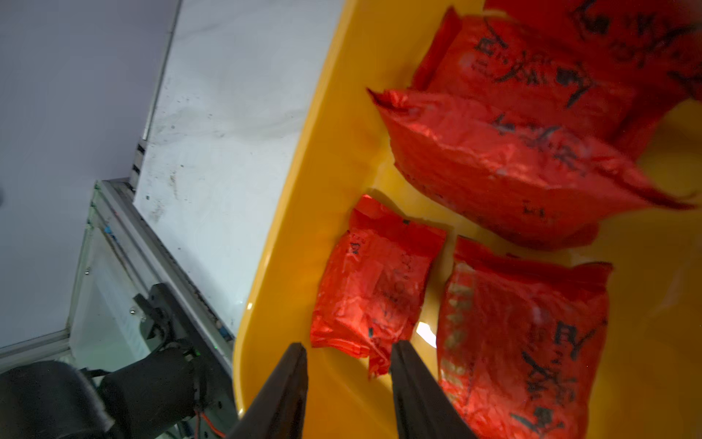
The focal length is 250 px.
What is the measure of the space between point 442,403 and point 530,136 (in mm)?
76

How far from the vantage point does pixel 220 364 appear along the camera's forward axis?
23.7 cm

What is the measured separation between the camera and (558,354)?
0.09 meters

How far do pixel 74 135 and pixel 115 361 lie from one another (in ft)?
0.97

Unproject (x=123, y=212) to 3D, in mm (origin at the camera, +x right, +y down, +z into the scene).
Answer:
(-307, -3, 338)

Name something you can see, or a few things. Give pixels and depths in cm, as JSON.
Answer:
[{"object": "small bag", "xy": [376, 289], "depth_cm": 13.4}, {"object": "neighbour", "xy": [524, 341], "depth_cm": 9.8}]

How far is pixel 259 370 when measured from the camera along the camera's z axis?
0.462 ft

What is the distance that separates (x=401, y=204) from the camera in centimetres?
15.3

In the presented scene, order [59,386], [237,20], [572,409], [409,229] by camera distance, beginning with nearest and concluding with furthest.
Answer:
[572,409]
[409,229]
[59,386]
[237,20]

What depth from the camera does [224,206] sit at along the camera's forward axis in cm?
23.4

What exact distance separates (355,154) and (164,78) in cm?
28.5

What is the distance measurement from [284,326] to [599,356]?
14.5 centimetres

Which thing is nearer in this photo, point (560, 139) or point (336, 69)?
point (560, 139)

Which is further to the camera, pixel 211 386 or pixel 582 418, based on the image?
pixel 211 386

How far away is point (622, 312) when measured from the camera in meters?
0.10

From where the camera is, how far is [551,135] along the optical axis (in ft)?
0.24

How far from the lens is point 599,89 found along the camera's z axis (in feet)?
0.30

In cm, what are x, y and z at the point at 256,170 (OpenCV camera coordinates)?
(-7.8, -3.5, 21.4)
